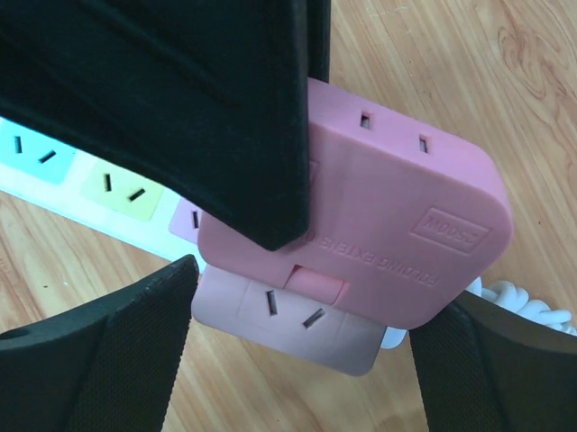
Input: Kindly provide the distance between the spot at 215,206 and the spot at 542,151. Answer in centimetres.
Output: 20.8 cm
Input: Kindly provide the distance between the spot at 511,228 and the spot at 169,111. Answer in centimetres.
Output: 6.8 cm
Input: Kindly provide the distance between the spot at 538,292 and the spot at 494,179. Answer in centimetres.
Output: 17.2 cm
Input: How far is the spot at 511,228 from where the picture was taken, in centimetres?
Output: 7.5 cm
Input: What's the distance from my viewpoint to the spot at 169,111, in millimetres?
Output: 64 mm
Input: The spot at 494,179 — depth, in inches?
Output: 3.0 in
